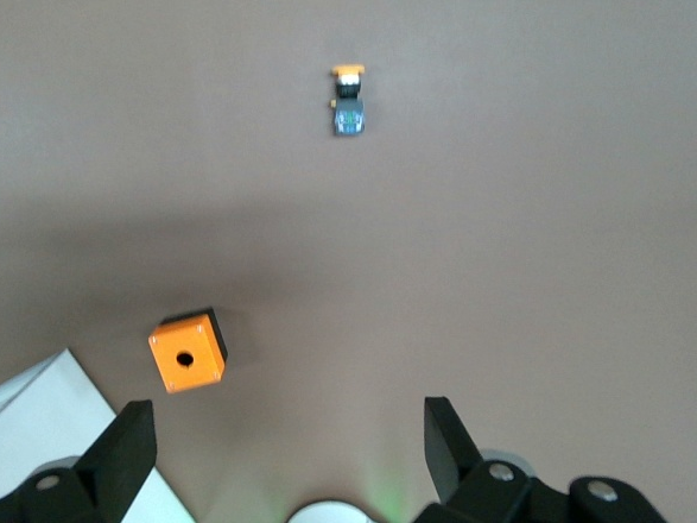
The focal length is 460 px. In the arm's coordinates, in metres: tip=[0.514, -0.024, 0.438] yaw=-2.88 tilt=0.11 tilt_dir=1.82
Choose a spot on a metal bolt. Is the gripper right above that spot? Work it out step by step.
Metal bolt: pixel (597, 487)
Where the gripper would land: (308, 210)
Offset right in the picture ~ 0.070 m
Offset up in the picture ~ 0.021 m (measured parallel to the ground, though from here the point appears below the landing spot)
Picture right, in the arm's axes = (cos(yaw), sin(yaw)) = (cos(-2.88), sin(-2.88)) = (-0.966, -0.259)
Picture up, in the arm's axes = (-sin(yaw), cos(yaw)) = (0.259, -0.966)
Move = offset right * picture right + offset up * picture up = 0.070 * (-0.966, -0.259) + 0.021 * (0.259, -0.966) = (-0.062, -0.038) m
New position = tip + move = (0.514, -0.024) + (-0.062, -0.038) = (0.452, -0.062) m
Distance to move = sqrt((-0.062)**2 + (-0.038)**2) = 0.073 m
Lined up (within 0.02 m)? 0.073 >= 0.02, so no
